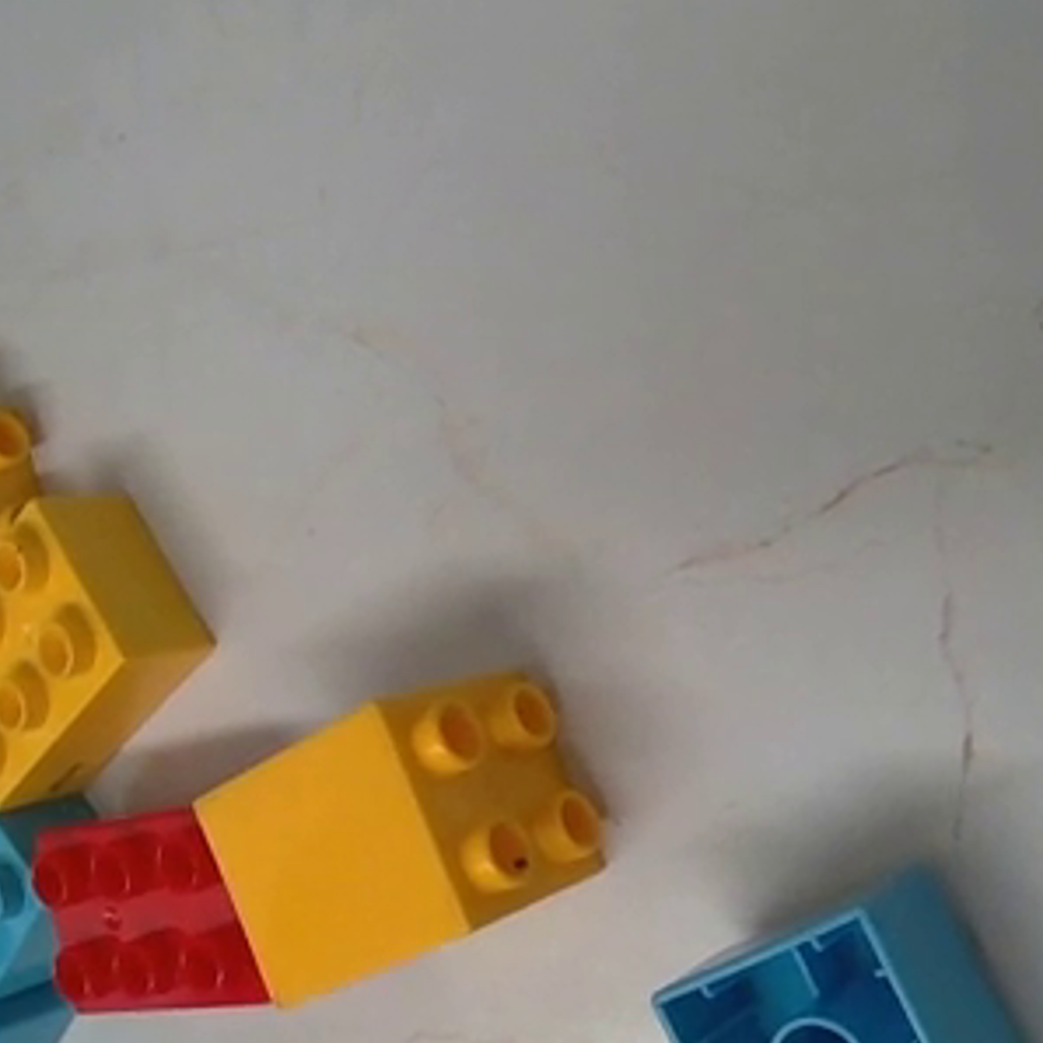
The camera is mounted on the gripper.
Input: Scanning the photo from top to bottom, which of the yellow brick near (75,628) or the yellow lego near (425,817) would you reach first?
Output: The yellow brick.
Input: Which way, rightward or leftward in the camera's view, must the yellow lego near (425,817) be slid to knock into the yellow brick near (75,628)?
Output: Leftward.
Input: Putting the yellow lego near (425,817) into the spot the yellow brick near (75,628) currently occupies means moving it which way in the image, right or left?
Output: Left.
